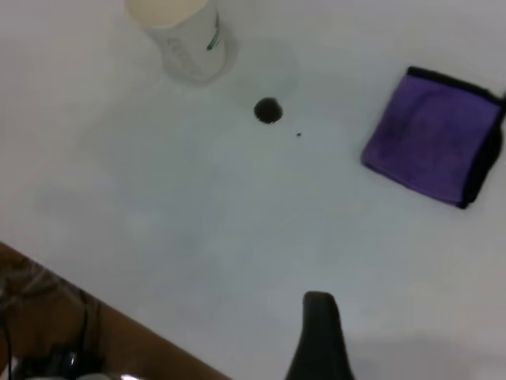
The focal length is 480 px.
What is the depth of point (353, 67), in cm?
52.0
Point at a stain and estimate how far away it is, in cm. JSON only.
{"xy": [268, 111], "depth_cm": 52.0}
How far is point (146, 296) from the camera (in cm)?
47.6
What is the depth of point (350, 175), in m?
0.482
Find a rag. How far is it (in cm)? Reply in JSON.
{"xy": [435, 146], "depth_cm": 46.9}
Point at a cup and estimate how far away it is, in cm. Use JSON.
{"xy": [178, 36], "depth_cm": 44.7}
